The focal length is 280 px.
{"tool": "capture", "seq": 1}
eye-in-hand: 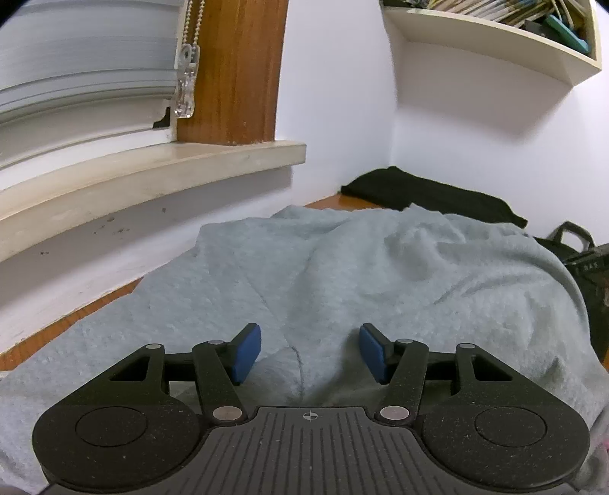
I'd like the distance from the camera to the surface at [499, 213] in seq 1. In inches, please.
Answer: Depth: 21.8 inches.
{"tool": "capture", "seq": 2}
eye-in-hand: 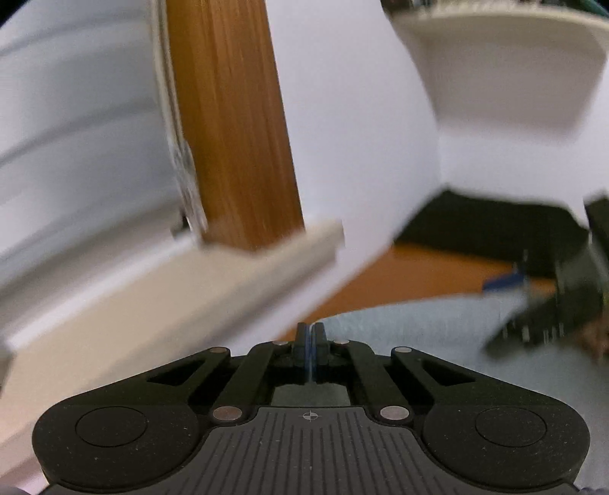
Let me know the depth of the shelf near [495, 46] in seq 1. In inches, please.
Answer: Roughly 17.5 inches.
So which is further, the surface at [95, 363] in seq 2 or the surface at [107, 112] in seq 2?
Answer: The farther one is the surface at [107, 112] in seq 2.
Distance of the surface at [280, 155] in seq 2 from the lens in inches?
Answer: Its depth is about 10.8 inches.
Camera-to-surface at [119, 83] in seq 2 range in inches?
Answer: Somewhere near 7.8 inches.
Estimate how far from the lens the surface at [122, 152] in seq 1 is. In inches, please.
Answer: Roughly 10.2 inches.
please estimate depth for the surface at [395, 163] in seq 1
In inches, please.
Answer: Roughly 31.2 inches.
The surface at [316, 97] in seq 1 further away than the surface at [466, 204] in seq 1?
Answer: No
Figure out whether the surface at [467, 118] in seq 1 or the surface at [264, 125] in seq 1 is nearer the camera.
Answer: The surface at [264, 125] in seq 1 is nearer the lens.
